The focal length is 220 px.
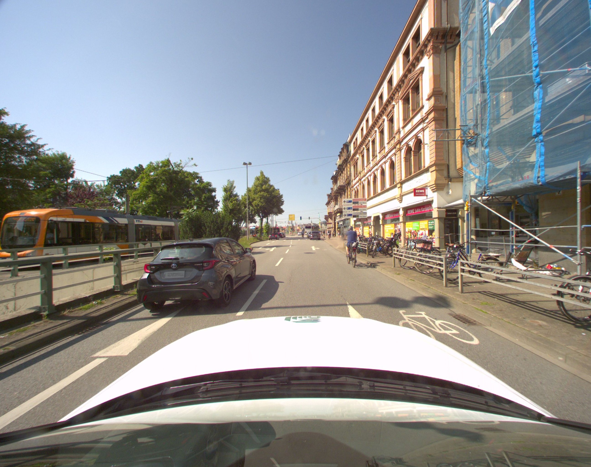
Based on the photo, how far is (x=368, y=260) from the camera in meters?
10.5

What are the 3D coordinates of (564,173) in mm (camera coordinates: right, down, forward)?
(6199, -1362, 5167)

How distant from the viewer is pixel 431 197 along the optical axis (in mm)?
13540

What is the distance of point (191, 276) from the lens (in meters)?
3.93

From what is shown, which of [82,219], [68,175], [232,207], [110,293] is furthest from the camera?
[68,175]

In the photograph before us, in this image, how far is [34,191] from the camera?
58.0 ft

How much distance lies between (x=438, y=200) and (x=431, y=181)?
118cm

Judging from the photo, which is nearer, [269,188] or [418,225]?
[418,225]

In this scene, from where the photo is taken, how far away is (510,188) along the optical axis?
260 inches

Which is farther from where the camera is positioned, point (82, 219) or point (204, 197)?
point (204, 197)

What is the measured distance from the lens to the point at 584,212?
6386 mm

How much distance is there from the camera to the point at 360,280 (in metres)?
6.74

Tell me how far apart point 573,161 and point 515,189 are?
1.61 meters

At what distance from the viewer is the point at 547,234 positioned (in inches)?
287

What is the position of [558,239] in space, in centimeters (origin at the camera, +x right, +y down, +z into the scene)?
(814, 22, 695)

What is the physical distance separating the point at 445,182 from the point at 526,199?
5349 mm

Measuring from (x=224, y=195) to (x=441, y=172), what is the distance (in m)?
18.9

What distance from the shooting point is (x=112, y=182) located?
57613 millimetres

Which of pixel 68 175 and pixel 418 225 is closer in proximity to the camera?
pixel 418 225

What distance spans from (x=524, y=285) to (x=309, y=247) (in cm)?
1562

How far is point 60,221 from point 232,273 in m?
13.5

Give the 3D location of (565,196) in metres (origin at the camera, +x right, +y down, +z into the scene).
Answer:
(8.13, -1.08, 6.78)

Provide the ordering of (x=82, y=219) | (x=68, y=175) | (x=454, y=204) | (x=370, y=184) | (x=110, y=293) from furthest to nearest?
(x=68, y=175)
(x=370, y=184)
(x=82, y=219)
(x=454, y=204)
(x=110, y=293)
